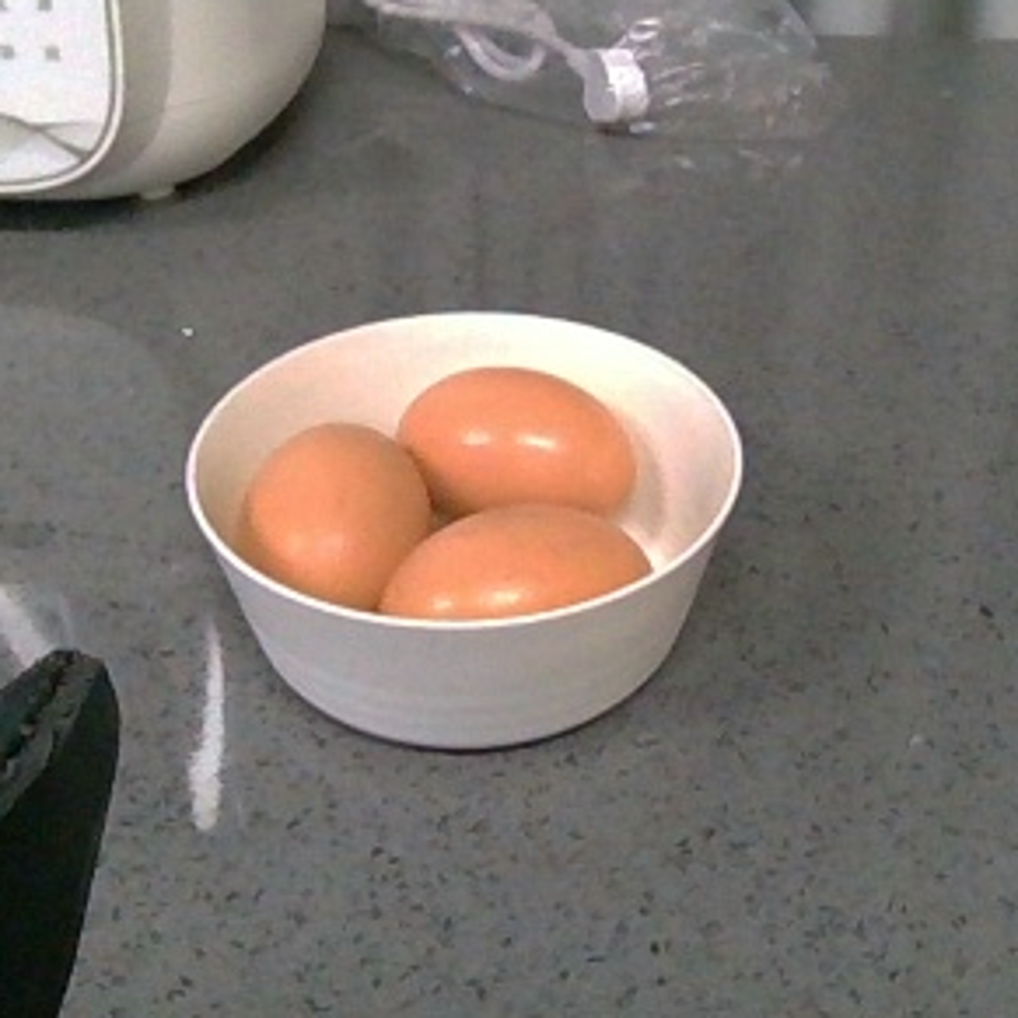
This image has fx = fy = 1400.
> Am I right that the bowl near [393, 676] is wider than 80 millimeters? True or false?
true
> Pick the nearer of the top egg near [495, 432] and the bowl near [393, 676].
the bowl
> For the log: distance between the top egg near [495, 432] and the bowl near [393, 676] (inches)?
2.9 inches
